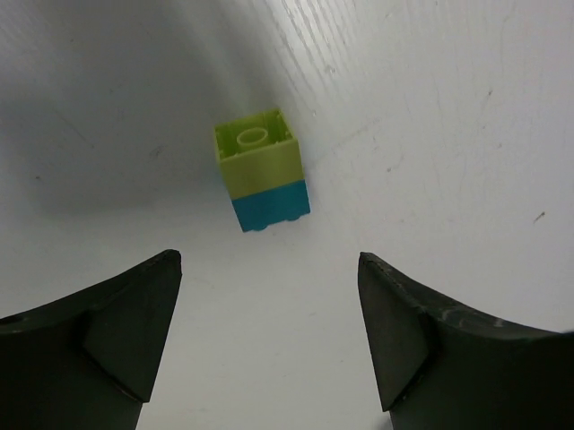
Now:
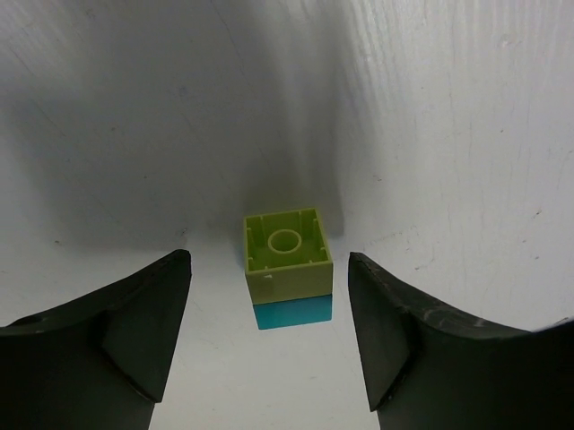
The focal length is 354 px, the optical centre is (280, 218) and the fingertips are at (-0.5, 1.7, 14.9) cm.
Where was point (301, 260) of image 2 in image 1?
[268, 144]
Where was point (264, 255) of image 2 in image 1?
[233, 147]
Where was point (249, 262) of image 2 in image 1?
[220, 155]
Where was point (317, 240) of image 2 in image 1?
[282, 129]
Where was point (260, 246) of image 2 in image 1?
[229, 143]
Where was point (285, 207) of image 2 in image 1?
[250, 112]
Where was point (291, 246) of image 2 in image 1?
[258, 138]
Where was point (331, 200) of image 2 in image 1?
[292, 98]
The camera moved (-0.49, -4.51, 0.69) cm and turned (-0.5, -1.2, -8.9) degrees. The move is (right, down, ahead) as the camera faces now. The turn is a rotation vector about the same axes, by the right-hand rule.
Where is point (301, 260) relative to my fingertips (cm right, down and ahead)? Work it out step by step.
In image 1: (268, 144)
Lens distortion: small
Corrected for the turn = (268, 144) rotated by (0.5, 1.2, 8.9) degrees = (287, 140)
Disparity in y = 140 − 260 = -120 px
Pixels from centre = 140 − 218 = -78 px
Depth = (focal length × move down − pixels from centre × move ahead) / disparity = (354 × (-4.51) − (-78) × 0.69) / (-120) = (-1596.54 − (-53.82)) / (-120) = -1542.72 / (-120) = 12.9 cm
Right of the camera = (x − centre x) × depth / focal length = (301 − 280) × 12.9 / 354 = 0.8 cm
Down from the camera = (y − centre y) × depth / focal length = (260 − 218) × 12.9 / 354 = 1.5 cm
From the fingertips = (right, down, depth) − fingertips = (0.8, 1.5, 12.9) − (-0.5, 1.7, 14.9) = (1.3, -0.2, -2.0) cm
Between the fingers? maybe
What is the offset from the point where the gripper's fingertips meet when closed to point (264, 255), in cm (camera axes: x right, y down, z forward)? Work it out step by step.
In image 1: (233, 147)
Lens distortion: small
Corrected for the turn = (233, 147) rotated by (0.5, 1.2, 8.9) degrees = (252, 138)
Disparity in y = 138 − 255 = -117 px
Pixels from centre = 138 − 218 = -80 px
Depth = (focal length × move down − pixels from centre × move ahead) / disparity = (354 × (-4.51) − (-80) × 0.69) / (-117) = (-1596.54 − (-55.2)) / (-117) = -1541.34 / (-117) = 13.2 cm
Right of the camera = (x − centre x) × depth / focal length = (264 − 280) × 13.2 / 354 = -0.6 cm
Down from the camera = (y − centre y) × depth / focal length = (255 − 218) × 13.2 / 354 = 1.4 cm
From the fingertips = (right, down, depth) − fingertips = (-0.6, 1.4, 13.2) − (-0.5, 1.7, 14.9) = (-0.1, -0.3, -1.7) cm
Between the fingers? maybe
